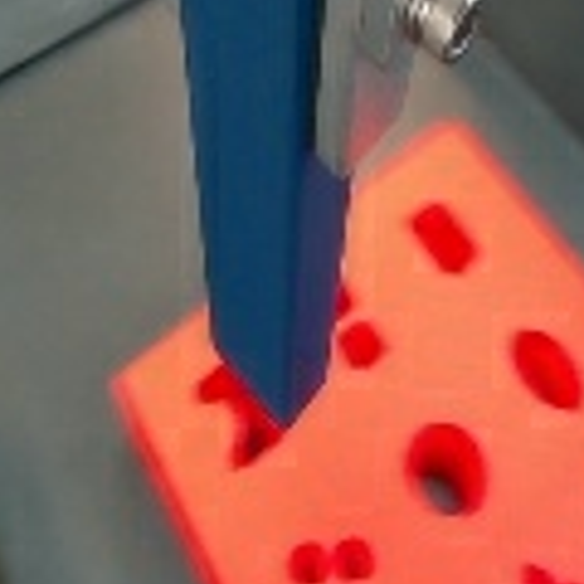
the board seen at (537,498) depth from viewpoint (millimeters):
368
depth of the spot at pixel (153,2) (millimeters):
565
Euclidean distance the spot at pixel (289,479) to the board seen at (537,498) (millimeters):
115
